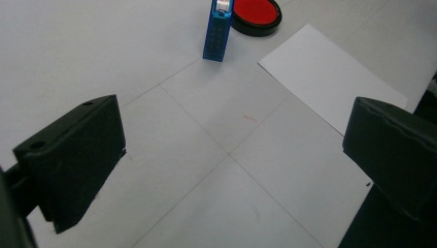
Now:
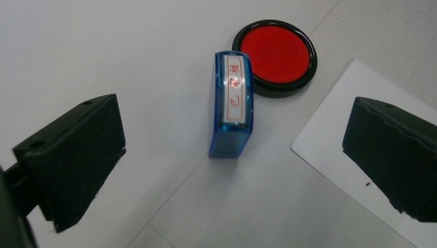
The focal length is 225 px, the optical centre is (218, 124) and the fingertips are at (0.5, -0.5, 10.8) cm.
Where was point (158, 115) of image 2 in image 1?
[171, 31]
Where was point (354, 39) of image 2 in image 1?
[309, 14]
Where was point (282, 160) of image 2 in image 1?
[251, 68]
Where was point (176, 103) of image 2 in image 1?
[184, 28]
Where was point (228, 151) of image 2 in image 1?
[215, 55]
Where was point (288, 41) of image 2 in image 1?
[262, 2]
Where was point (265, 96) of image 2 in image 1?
[244, 34]
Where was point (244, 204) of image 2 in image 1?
[223, 85]
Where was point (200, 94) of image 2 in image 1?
[201, 25]
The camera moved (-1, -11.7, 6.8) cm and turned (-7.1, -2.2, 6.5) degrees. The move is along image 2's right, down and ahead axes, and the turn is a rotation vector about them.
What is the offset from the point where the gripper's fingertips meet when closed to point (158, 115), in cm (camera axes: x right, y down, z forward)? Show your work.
Match in image 1: (171, 31)
Lens distortion: small
With the camera's turn undone = (171, 31) rotated by (7.1, 2.2, -6.5) degrees = (165, 3)
Parallax in y = 3 − 115 = -112 px
Pixels from centre = 3 − 124 = -121 px
Depth = (focal length × move down − pixels from centre × move ahead) ÷ parallax = (225 × (-11.7) − (-121) × 6.8) ÷ (-112) = (-2632.5 − (-822.8)) ÷ (-112) = -1809.7 ÷ (-112) = 16.2 cm
Right of the camera = (x − centre x) × depth ÷ focal length = (158 − 218) × 16.2 ÷ 225 = -4.3 cm
Down from the camera = (y − centre y) × depth ÷ focal length = (115 − 124) × 16.2 ÷ 225 = -0.6 cm
Offset = (right, down, depth) − fingertips = (-4.3, -0.6, 16.2) − (0.5, -0.5, 10.8) = (-4.8, -0.1, 5.4) cm
Is that point where the fingertips would close? no
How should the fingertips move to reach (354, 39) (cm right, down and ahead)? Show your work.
Match in image 1: (309, 14)
Lens distortion: small
With the camera's turn undone = (309, 14) rotated by (7.1, 2.2, -6.5) degrees = (311, -37)
Parallax in y = -37 − 39 = -76 px
Pixels from centre = -37 − 124 = -161 px
Depth = (focal length × move down − pixels from centre × move ahead) ÷ parallax = (225 × (-11.7) − (-161) × 6.8) ÷ (-76) = (-2632.5 − (-1094.8)) ÷ (-76) = -1537.7 ÷ (-76) = 20.2 cm
Right of the camera = (x − centre x) × depth ÷ focal length = (354 − 218) × 20.2 ÷ 225 = 12.2 cm
Down from the camera = (y − centre y) × depth ÷ focal length = (39 − 124) × 20.2 ÷ 225 = -7.6 cm
Offset = (right, down, depth) − fingertips = (12.2, -7.6, 20.2) − (0.5, -0.5, 10.8) = (11.7, -7.1, 9.4) cm
Is that point where the fingertips would close? no
